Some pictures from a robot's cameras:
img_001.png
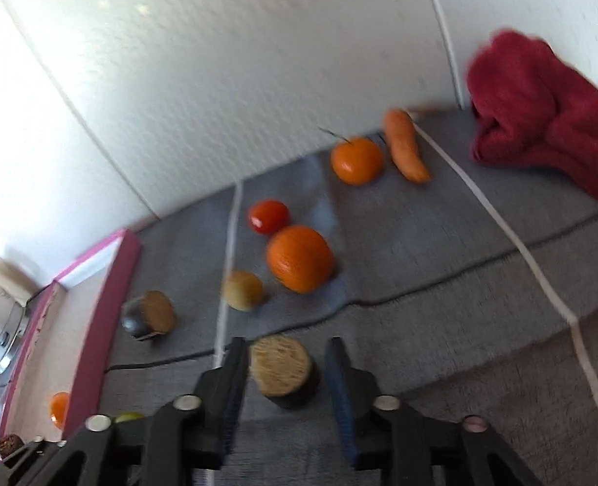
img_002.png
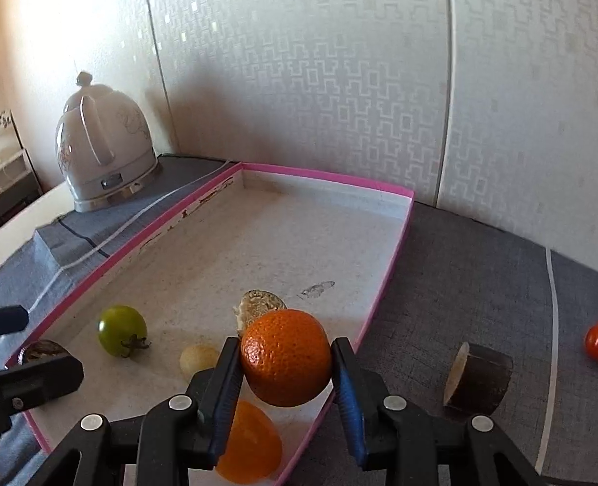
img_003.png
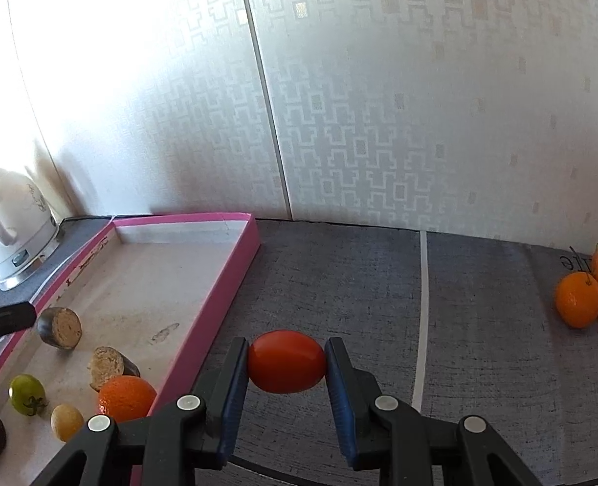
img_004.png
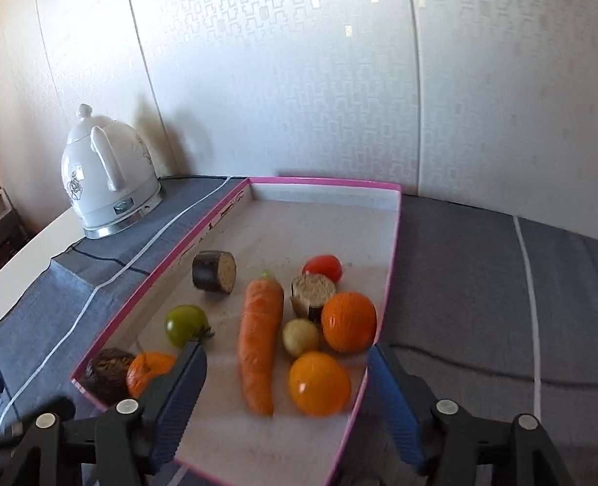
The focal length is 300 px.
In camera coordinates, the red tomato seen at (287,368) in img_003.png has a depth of 10 cm.
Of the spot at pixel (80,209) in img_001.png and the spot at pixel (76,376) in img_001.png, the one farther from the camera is the spot at pixel (80,209) in img_001.png.
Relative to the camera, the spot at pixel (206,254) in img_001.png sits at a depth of 26 cm.
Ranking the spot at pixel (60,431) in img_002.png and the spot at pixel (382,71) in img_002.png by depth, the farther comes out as the spot at pixel (382,71) in img_002.png.
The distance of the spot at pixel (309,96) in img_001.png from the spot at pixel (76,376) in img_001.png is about 33 cm.
